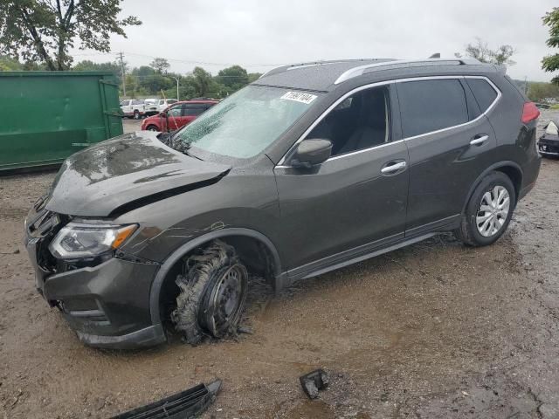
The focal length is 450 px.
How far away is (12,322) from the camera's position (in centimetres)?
326

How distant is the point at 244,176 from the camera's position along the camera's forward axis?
2.95 meters

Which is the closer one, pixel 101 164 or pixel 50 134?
pixel 101 164

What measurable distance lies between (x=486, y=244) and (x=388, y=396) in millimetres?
2587

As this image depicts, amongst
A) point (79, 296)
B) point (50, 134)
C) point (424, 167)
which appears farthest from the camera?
point (50, 134)

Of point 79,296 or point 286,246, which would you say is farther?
point 286,246

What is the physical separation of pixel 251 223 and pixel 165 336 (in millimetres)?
896

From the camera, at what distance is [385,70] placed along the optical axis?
11.9ft

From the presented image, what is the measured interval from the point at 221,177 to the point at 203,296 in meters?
0.76

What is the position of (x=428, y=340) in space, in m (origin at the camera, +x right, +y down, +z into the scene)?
(1.04, 0.92, 3.14)

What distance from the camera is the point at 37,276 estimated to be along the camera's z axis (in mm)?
2818

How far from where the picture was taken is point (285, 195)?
3053 millimetres

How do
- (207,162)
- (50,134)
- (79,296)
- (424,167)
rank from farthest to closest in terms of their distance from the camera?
1. (50,134)
2. (424,167)
3. (207,162)
4. (79,296)

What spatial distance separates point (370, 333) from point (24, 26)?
19.2 m

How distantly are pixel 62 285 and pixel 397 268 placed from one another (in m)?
2.87

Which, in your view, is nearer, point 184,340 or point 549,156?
point 184,340

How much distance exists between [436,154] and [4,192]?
648 cm

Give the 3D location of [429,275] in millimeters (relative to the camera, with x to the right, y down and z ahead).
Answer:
(1365, 601, 4109)

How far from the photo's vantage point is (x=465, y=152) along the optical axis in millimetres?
3943

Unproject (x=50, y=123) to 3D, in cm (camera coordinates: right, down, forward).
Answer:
(-415, -156, 816)

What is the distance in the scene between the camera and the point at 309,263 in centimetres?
333

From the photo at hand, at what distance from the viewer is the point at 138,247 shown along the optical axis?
2.56m

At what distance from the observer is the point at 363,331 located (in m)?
3.26
